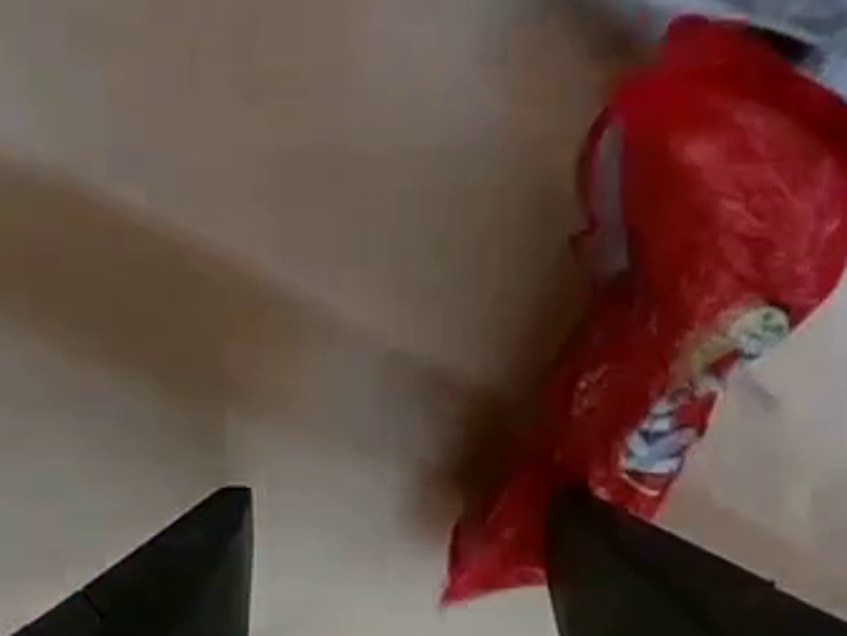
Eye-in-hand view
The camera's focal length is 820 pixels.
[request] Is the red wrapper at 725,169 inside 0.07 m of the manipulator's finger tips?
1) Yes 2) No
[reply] 1)
